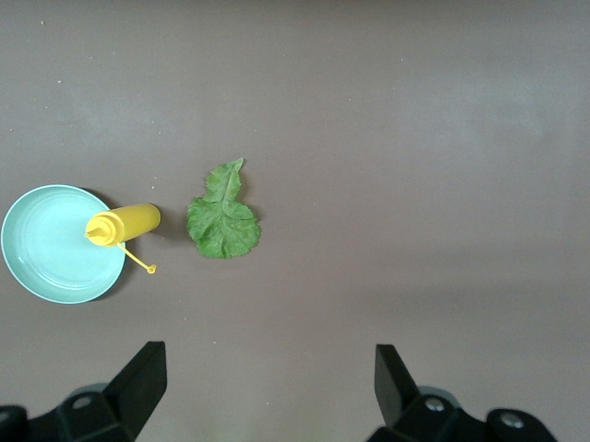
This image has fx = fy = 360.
How far back from the lens is the yellow squeeze bottle located at (112, 227)? Round it.
45 cm or so.
how much left or right till im lined up with the leaf located at (222, 226)
Round it.
Estimate: 11 cm left.
How far apart sideways are the gripper tips and the yellow squeeze bottle located at (112, 227), and in what direction? Round it.
22 cm left, approximately.
Would moving the gripper 20 cm in its pointing direction leave it still before the leaf located at (222, 226)? (Y/N)
Y
